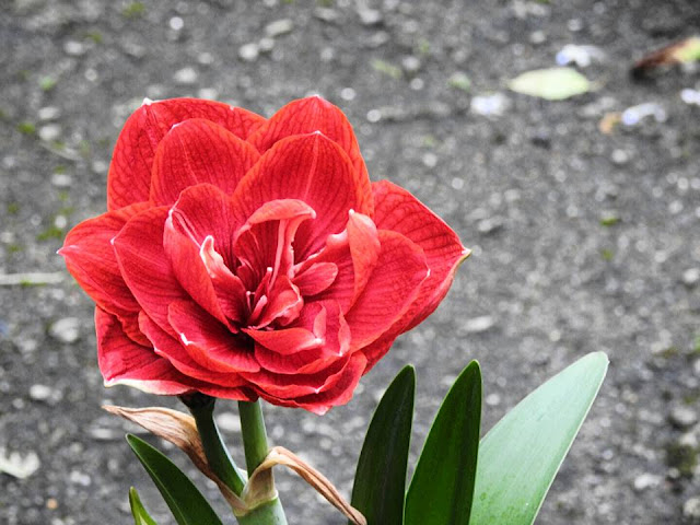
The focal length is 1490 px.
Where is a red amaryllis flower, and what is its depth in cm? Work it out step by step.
Pixel: (254, 255)
Opposite edges: (67, 238), (454, 271)
Size in the image = √((454 - 67)² + (271 - 238)²) = 388 px
Actual size ≈ 15.0 cm
Depth = focal length × actual size / size in the image = 1490 × 15.0 / 388 = 57.6 cm
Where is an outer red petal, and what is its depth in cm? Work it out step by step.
Pixel: (153, 132)
Opposite edges: (107, 176), (226, 104)
Size in the image = √((226 - 107)² + (176 - 104)²) = 139 px
Actual size ≈ 5.5 cm
Depth = focal length × actual size / size in the image = 1490 × 5.5 / 139 = 59.0 cm
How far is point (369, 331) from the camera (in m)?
0.57
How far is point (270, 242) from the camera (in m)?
0.59
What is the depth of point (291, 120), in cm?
59.7
